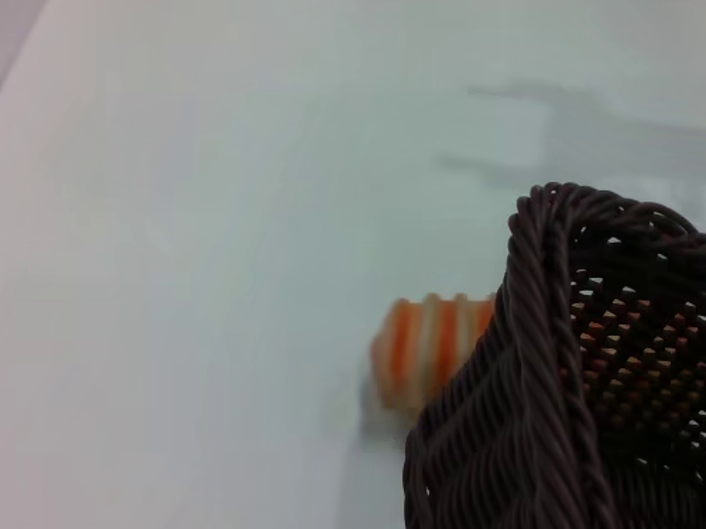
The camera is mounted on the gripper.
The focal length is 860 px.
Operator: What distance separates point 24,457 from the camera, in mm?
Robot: 464
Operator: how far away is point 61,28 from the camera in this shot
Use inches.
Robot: 29.3
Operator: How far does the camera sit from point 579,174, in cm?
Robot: 56.9
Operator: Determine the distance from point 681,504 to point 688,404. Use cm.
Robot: 4.9
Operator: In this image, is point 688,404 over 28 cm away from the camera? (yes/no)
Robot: yes
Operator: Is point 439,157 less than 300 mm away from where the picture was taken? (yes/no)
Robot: no
